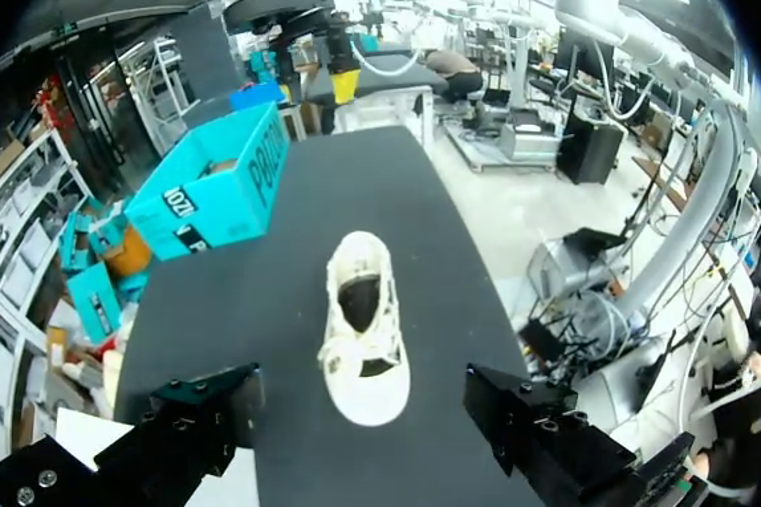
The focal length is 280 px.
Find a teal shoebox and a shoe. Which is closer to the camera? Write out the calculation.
Teal shoebox: at (208, 197), depth ≈ 42.3 cm
Shoe: at (361, 356), depth ≈ 28.1 cm
Compare the depths: 28.1 < 42.3
Closer: shoe
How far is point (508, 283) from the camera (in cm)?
113.7
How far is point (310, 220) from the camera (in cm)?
52.9
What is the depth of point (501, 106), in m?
1.914
